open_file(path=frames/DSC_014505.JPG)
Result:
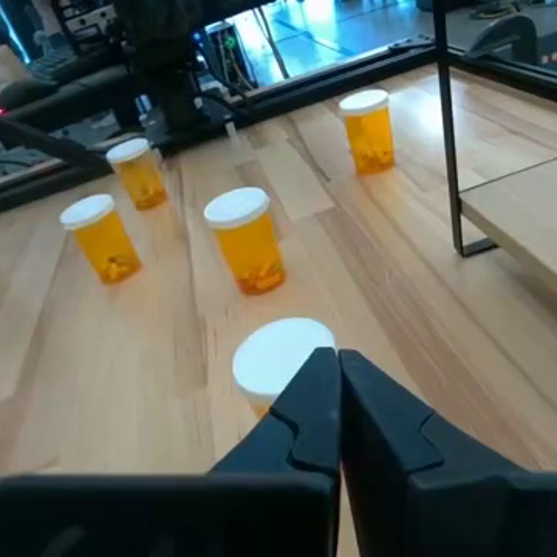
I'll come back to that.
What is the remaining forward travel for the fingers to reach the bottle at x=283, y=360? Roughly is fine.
The bottle at x=283, y=360: 9 centimeters.
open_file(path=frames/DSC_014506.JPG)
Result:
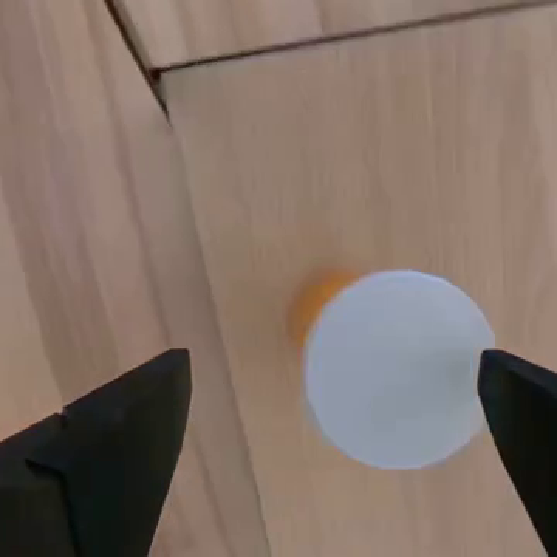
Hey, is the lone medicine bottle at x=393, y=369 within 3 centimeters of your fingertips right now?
Yes
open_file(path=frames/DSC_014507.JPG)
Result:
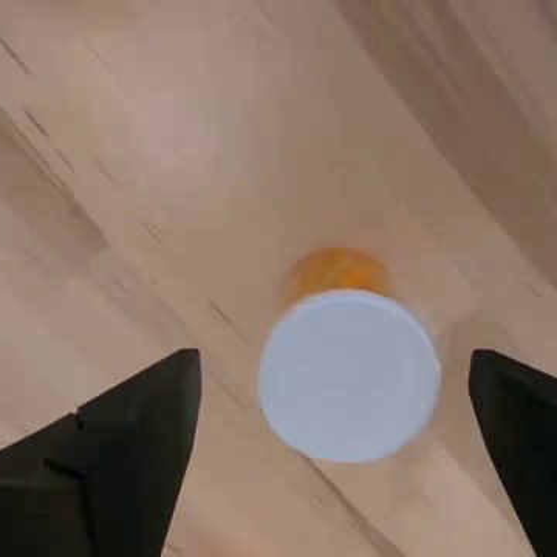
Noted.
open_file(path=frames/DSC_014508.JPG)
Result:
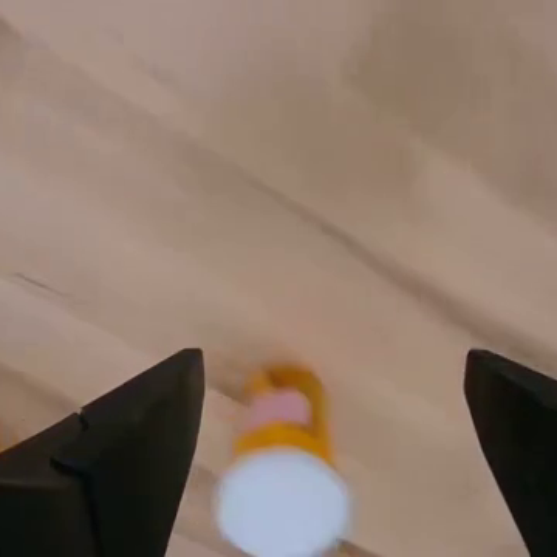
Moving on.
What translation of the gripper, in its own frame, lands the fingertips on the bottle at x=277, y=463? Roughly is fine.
Estimate: 2 centimeters to the left, 6 centimeters down and 4 centimeters forward.
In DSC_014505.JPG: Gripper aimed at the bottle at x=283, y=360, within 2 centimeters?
No
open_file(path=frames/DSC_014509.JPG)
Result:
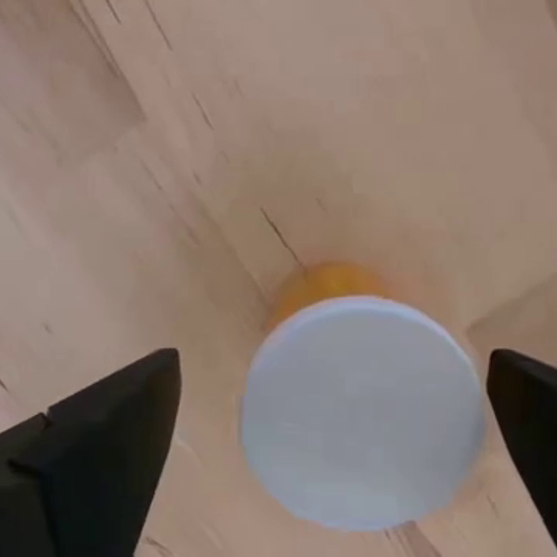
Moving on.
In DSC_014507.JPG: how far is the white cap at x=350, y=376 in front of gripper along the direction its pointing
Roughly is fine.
The white cap at x=350, y=376: 1 centimeter.
